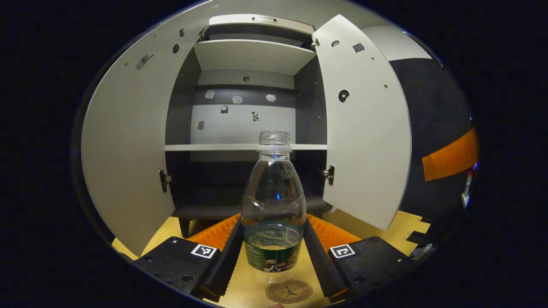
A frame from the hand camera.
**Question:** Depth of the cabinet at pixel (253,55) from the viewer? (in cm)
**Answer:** 43.0

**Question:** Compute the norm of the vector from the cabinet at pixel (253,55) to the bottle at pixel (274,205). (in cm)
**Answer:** 63.2

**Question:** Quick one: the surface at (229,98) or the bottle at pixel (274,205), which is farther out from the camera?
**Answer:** surface at (229,98)

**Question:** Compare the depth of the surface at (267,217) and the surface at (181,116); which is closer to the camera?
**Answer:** surface at (267,217)

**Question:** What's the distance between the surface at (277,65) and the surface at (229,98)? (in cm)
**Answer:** 29.8

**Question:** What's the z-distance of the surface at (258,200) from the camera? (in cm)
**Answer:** 10.5

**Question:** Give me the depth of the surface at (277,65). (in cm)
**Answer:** 51.9

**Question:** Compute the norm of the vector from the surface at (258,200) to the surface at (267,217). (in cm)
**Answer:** 1.8

